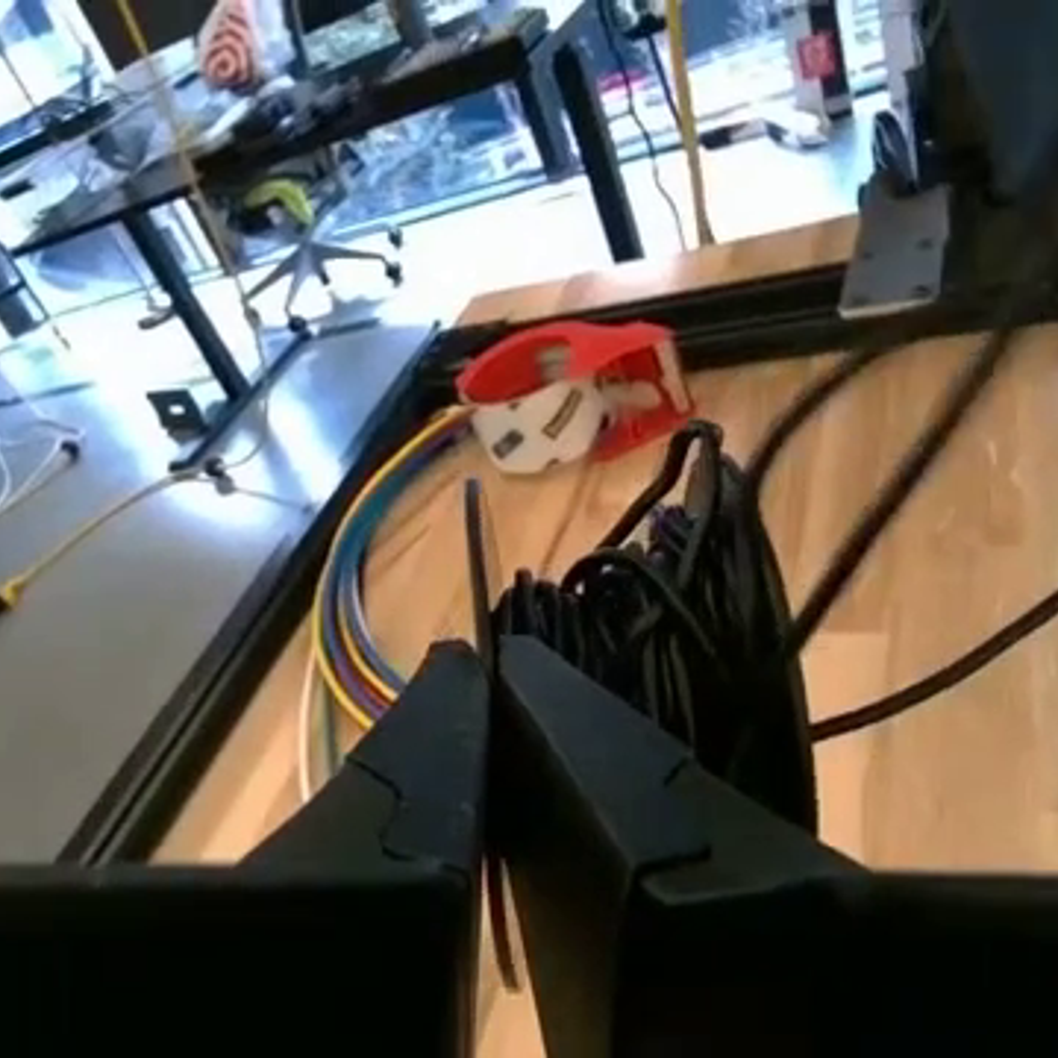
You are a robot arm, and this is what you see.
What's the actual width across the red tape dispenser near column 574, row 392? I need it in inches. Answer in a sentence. In reality, the red tape dispenser near column 574, row 392 is 4.8 in wide.
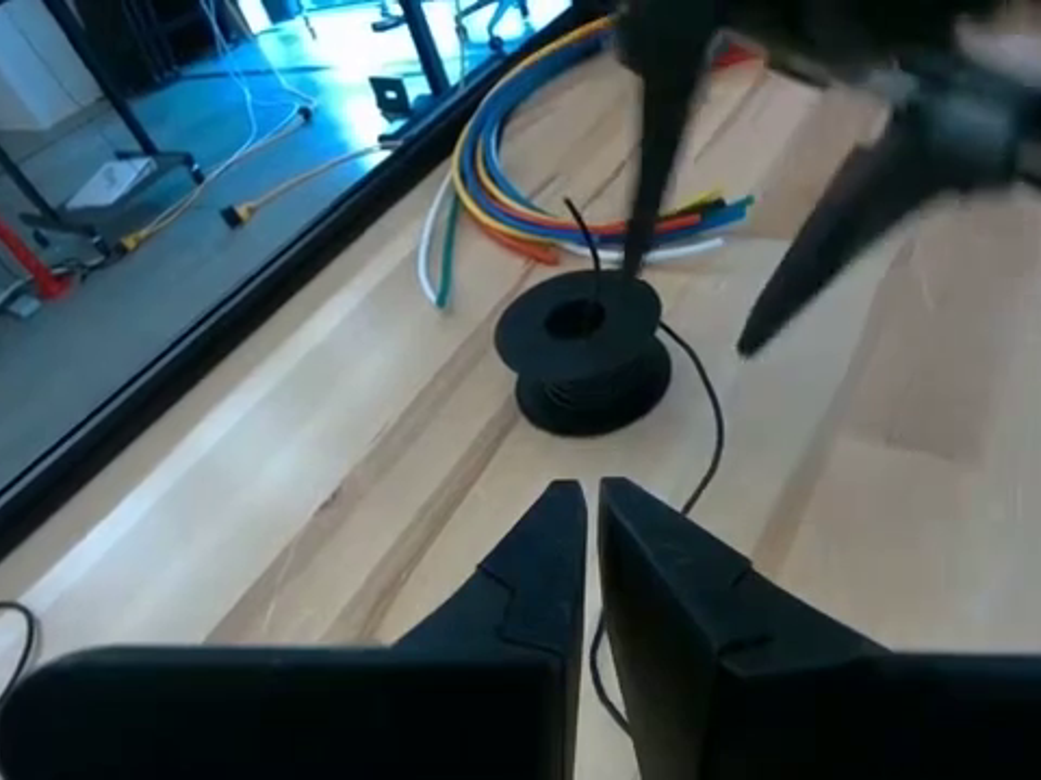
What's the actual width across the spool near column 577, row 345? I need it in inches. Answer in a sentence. In reality, the spool near column 577, row 345 is 2.2 in wide.
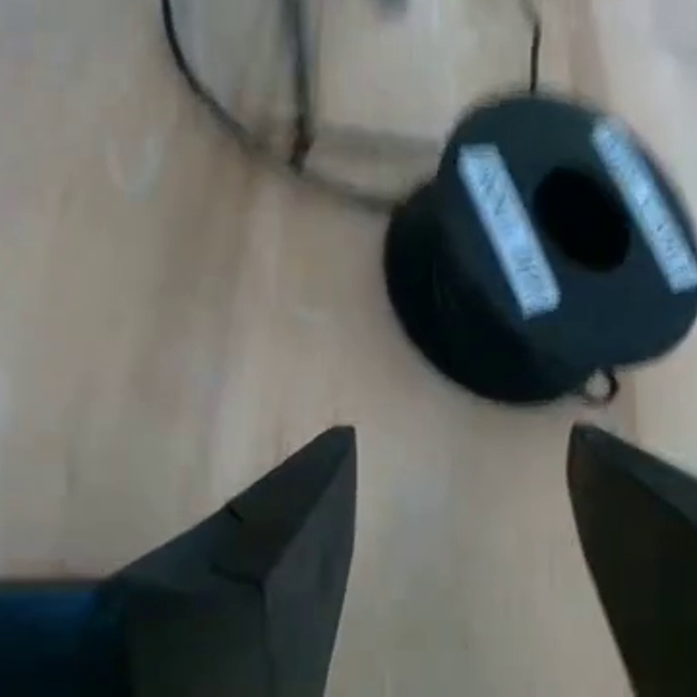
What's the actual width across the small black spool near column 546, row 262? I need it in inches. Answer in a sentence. In reality, the small black spool near column 546, row 262 is 2.8 in wide.
